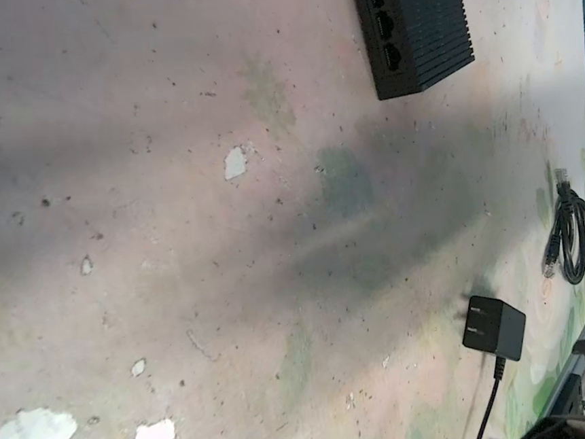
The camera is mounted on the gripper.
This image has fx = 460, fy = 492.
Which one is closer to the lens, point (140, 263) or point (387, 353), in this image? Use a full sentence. Of the two, point (140, 263) and point (387, 353), the one nearest the camera is point (140, 263).
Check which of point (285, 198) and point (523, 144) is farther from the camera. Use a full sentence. Depth comparison of point (285, 198) and point (523, 144): the farther is point (523, 144).
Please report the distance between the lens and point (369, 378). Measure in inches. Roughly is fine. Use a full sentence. The picture puts point (369, 378) at a depth of 10 in.
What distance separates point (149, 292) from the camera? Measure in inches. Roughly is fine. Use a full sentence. The z-distance from the camera to point (149, 292) is 7 in.
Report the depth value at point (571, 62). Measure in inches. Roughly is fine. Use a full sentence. In this image, the depth of point (571, 62) is roughly 18 in.
